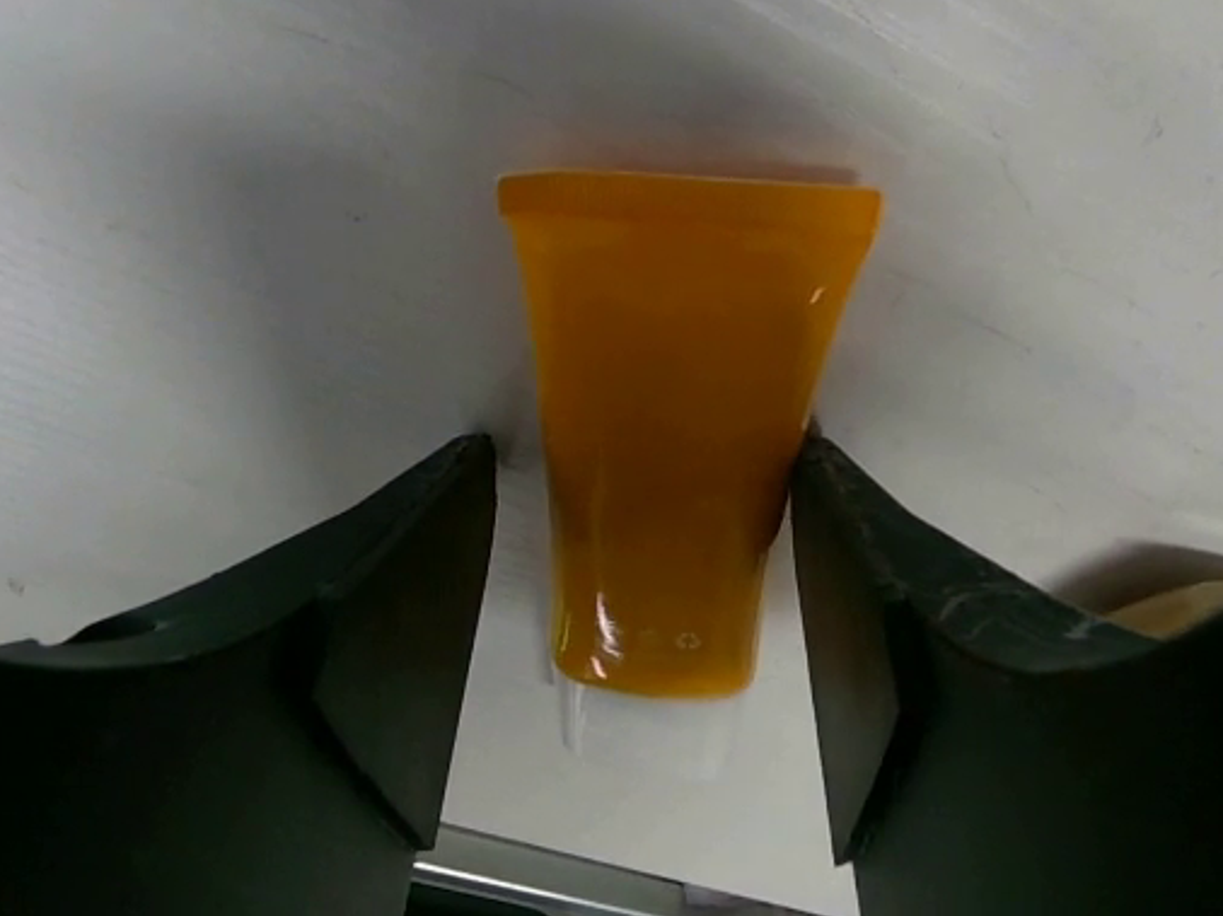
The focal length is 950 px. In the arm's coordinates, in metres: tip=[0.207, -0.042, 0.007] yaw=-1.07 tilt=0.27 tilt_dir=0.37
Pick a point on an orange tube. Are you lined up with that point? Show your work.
Orange tube: at (682, 298)
Where the gripper would land: (639, 456)
Error right in the picture ≈ 0.007 m
Error up in the picture ≈ 0.037 m
Picture right, in the arm's axes = (cos(yaw), sin(yaw)) = (cos(-1.07), sin(-1.07)) = (0.480, -0.877)
Picture up, in the arm's axes = (-sin(yaw), cos(yaw)) = (0.877, 0.480)
Move = error right × picture right + error up × picture up = 0.007 × (0.480, -0.877) + 0.037 × (0.877, 0.480) = (0.036, 0.012) m
New position = tip + move = (0.207, -0.042) + (0.036, 0.012) = (0.243, -0.030) m
Distance to move = √(0.036² + 0.012²) = 0.038 m
Lined up (within 0.02 m)? 0.038 ≥ 0.02, so no
